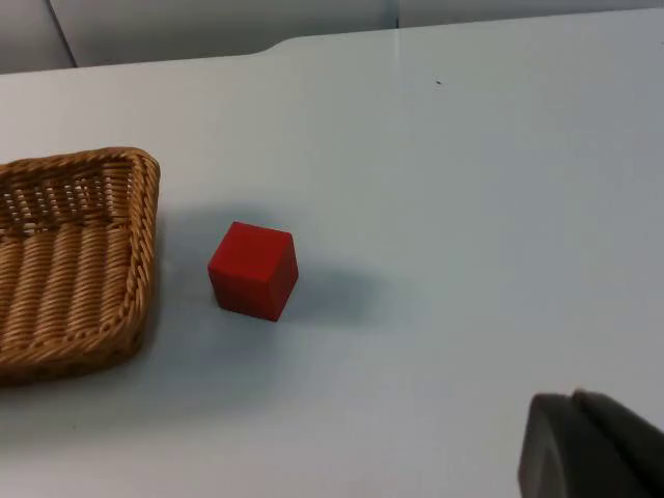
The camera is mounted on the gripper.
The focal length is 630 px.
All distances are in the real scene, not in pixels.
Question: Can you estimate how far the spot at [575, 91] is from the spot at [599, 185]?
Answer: 141 mm.

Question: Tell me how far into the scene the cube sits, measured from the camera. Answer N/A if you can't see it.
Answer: 456 mm.

